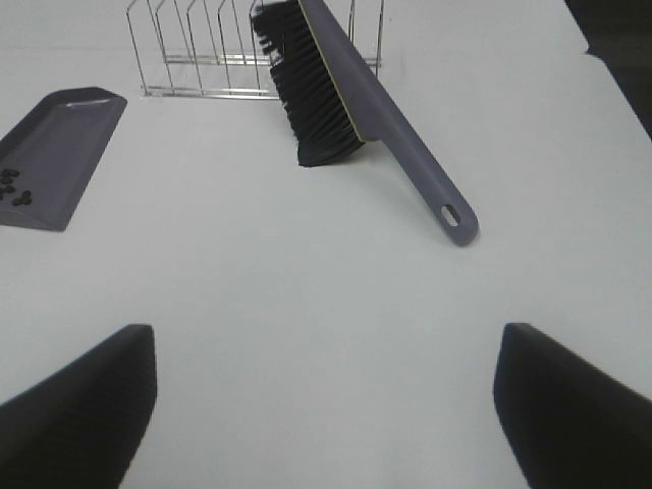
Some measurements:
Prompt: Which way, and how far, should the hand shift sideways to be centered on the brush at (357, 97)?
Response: 0.038 m to the right.

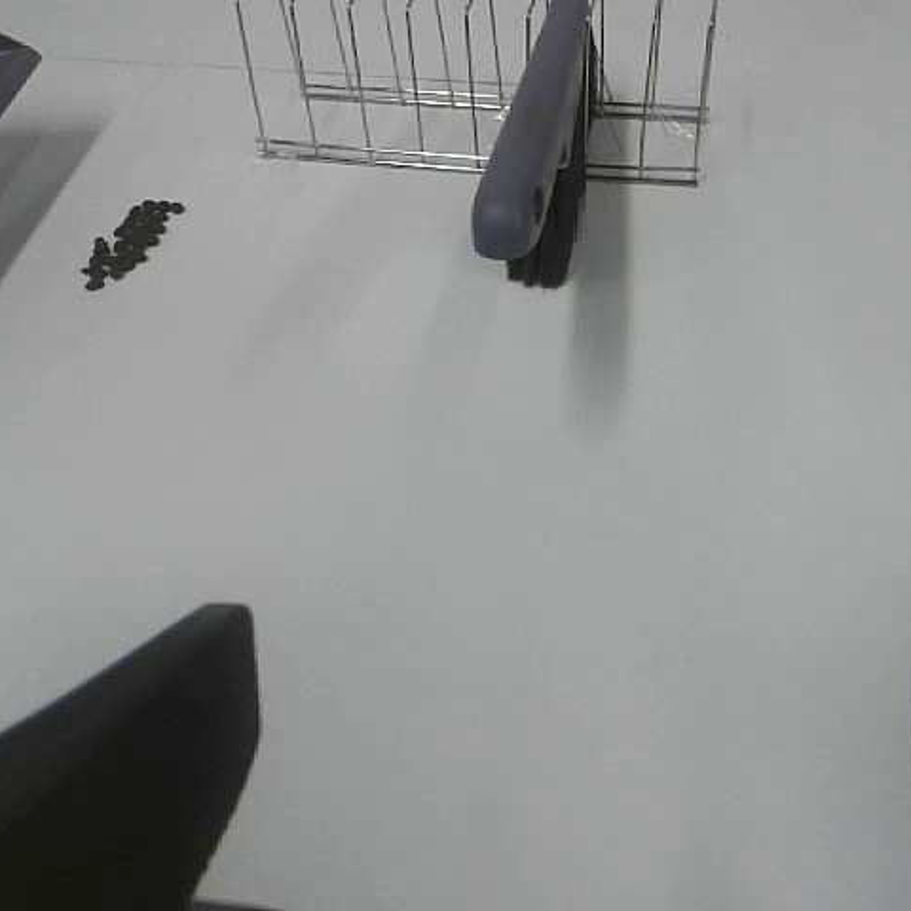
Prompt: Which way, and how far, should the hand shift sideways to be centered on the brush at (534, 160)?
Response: 0.017 m to the left.

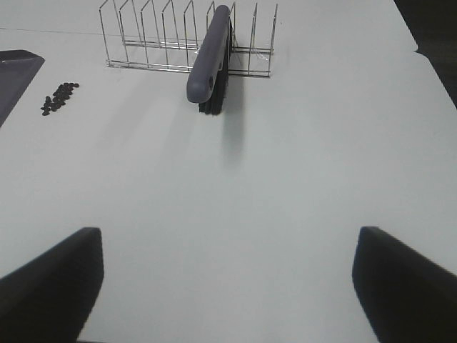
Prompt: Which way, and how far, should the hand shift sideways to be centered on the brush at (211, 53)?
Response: 0.015 m to the left.

